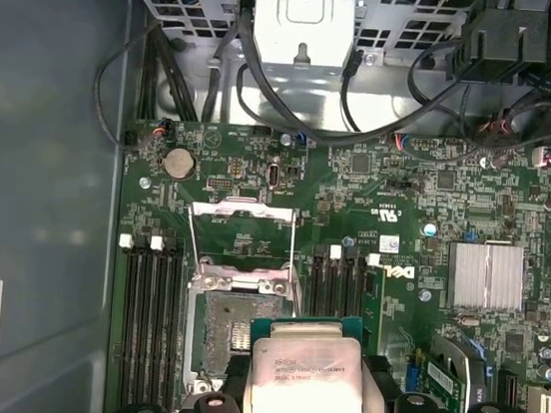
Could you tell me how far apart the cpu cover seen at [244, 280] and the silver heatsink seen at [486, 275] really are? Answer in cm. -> 15.7 cm or so.
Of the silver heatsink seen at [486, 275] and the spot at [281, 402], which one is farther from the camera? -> It would be the silver heatsink seen at [486, 275].
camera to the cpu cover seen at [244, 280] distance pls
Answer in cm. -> Close to 26.1 cm.
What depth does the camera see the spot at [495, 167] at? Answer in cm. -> Approximately 26.3 cm.
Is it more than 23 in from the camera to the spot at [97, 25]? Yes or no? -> no
